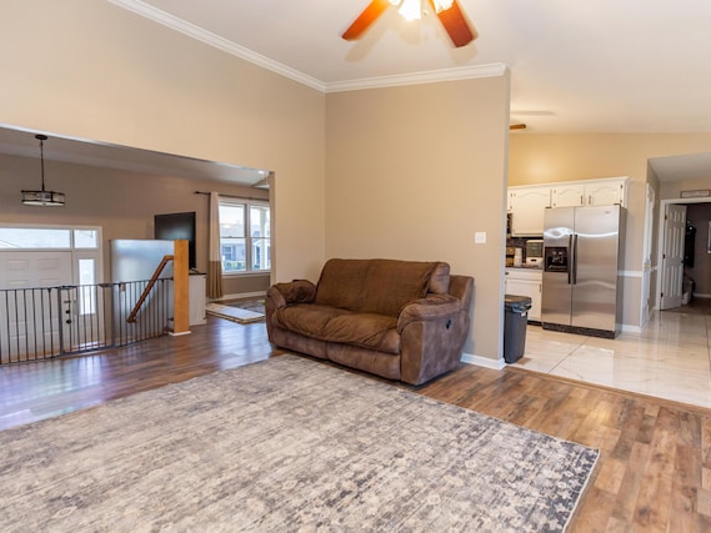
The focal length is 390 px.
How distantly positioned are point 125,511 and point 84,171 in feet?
22.4

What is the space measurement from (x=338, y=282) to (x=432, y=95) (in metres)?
2.30

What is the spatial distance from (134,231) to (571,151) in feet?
25.2

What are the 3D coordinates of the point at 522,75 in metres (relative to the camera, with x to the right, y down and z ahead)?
(1.66, -1.90, 3.91)

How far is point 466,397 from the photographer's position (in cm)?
318

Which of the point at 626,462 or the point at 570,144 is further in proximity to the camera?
the point at 570,144

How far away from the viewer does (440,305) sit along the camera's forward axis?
11.2 feet

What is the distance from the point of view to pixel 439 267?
392 cm

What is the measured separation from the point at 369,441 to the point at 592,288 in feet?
14.3

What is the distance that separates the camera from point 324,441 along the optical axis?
95.9 inches

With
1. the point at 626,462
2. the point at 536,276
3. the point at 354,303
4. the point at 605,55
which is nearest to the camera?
the point at 626,462

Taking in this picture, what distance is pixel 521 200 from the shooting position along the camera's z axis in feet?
20.1

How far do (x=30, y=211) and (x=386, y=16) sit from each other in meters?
6.49

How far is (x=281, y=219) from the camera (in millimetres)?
4684

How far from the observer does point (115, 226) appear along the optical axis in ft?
23.8

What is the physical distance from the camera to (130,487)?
1.96m

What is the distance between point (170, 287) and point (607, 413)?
5.58 meters

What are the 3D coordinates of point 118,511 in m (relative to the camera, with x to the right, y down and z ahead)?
(-1.08, 1.11, 1.79)

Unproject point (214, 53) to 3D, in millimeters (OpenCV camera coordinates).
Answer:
(-1386, -2100, 3884)

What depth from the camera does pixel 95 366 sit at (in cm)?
383

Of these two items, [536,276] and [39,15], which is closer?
[39,15]

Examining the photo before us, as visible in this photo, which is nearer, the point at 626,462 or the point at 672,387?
the point at 626,462

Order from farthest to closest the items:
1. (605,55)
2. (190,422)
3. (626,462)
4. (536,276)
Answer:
(536,276) > (605,55) > (190,422) > (626,462)
